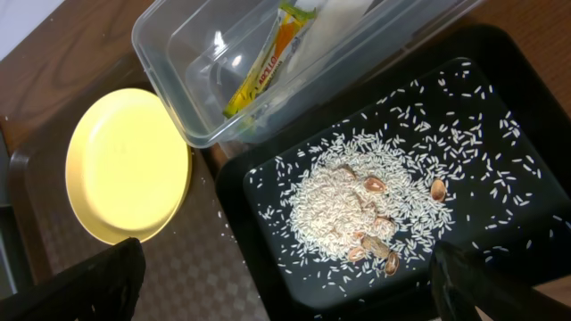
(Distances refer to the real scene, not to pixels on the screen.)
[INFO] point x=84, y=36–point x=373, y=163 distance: 422 mm
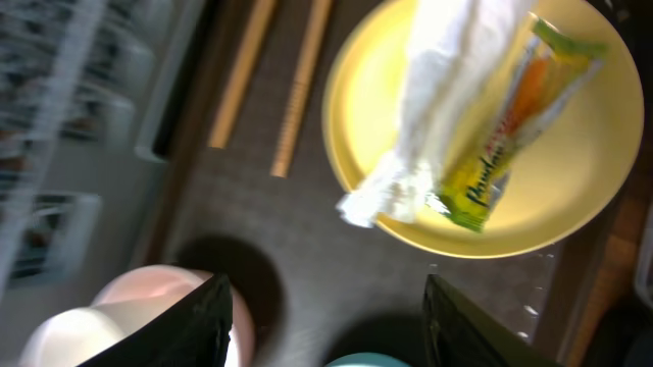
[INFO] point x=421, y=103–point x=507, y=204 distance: 88 mm
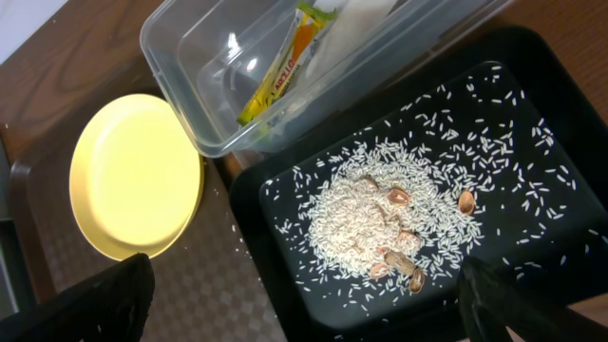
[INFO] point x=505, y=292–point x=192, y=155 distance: 309 mm
